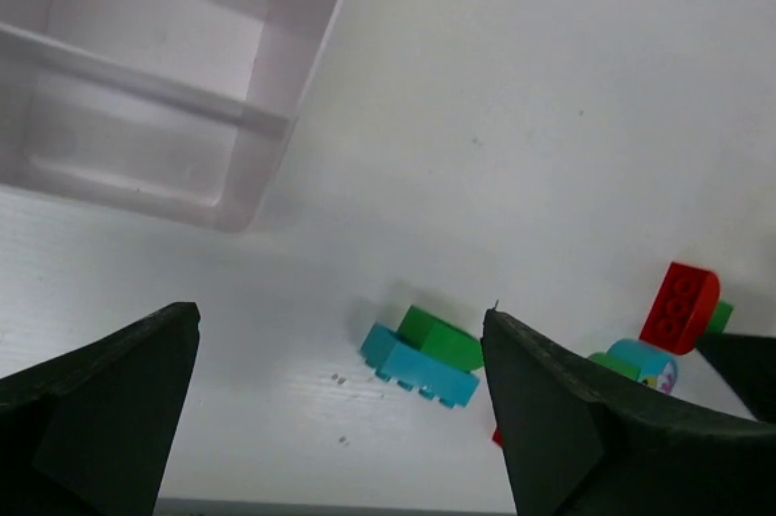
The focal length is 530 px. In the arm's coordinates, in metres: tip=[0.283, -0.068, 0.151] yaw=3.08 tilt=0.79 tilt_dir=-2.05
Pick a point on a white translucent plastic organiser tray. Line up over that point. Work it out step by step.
White translucent plastic organiser tray: at (265, 135)
Going straight down, the gripper lands at: (248, 248)
Error right in the picture ≈ -0.005 m (measured in the arm's xy plane; from this camera angle, the point appears right of the landing spot)
Error up in the picture ≈ 0.055 m
Picture right, in the arm's axes = (cos(yaw), sin(yaw)) = (cos(3.08), sin(3.08)) = (-0.998, 0.062)
Picture up, in the arm's axes = (-sin(yaw), cos(yaw)) = (-0.062, -0.998)
Move = error right × picture right + error up × picture up = -0.005 × (-0.998, 0.062) + 0.055 × (-0.062, -0.998) = (0.002, -0.055) m
Goal = tip + move = (0.283, -0.068) + (0.002, -0.055) = (0.285, -0.123) m
Distance to move = √(0.002² + (-0.055)²) = 0.055 m
Lined up before moving (within 0.02 m)? 0.055 ≥ 0.02, so no
